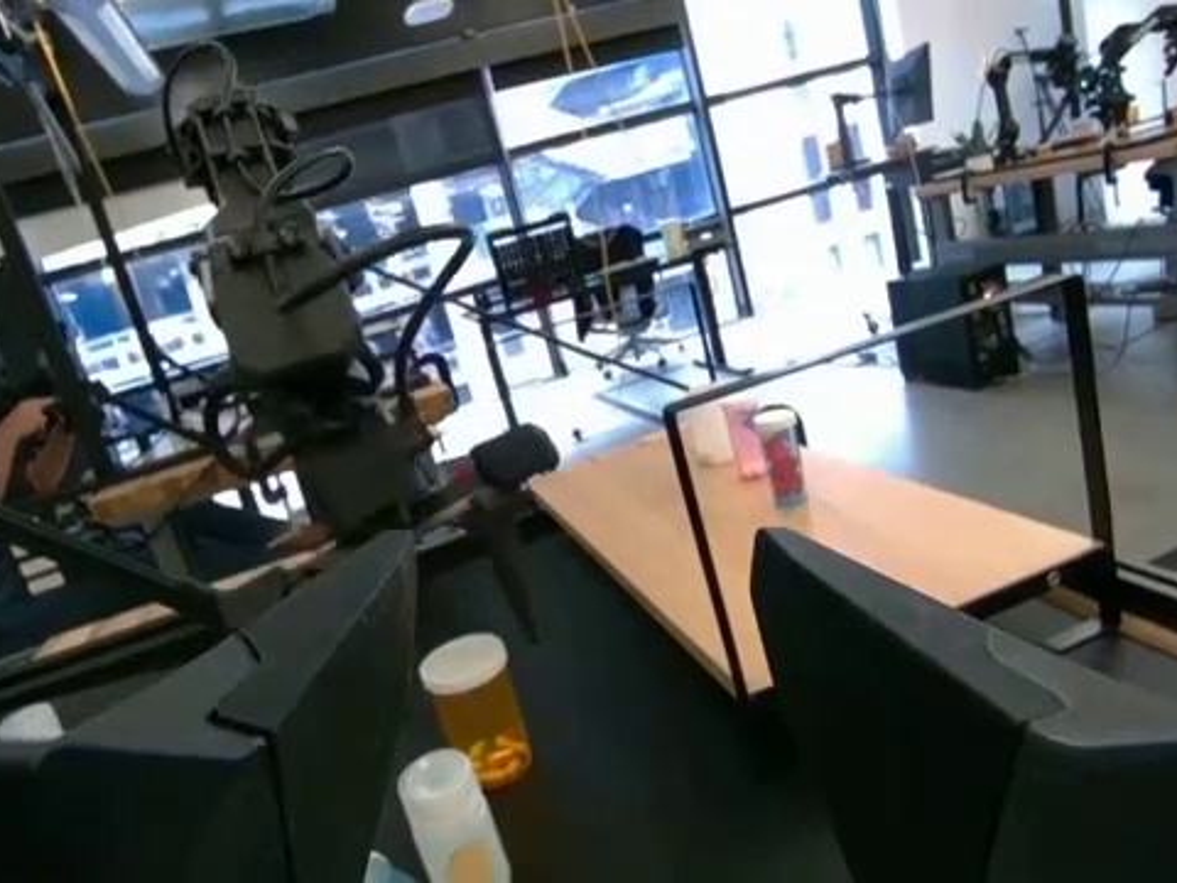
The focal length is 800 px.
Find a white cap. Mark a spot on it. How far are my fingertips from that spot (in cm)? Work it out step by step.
Where the fingertips would meet: at (606, 569), depth: about 10.9 cm
White cap: at (464, 663), depth: about 40.0 cm
Forward = object depth - fingertip depth = 40.0 - 10.9 = 29.1 cm
Right of the fingertips: about -4.3 cm
Down from the fingertips: about 9.7 cm
Total distance = sqrt(forward^2 + right^2 + down^2) = sqrt(29.1^2 + (-4.3)^2 + 9.7^2) = 31.0 cm
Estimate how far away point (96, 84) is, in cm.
362.4
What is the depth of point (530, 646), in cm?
53.3
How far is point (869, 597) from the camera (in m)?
0.08
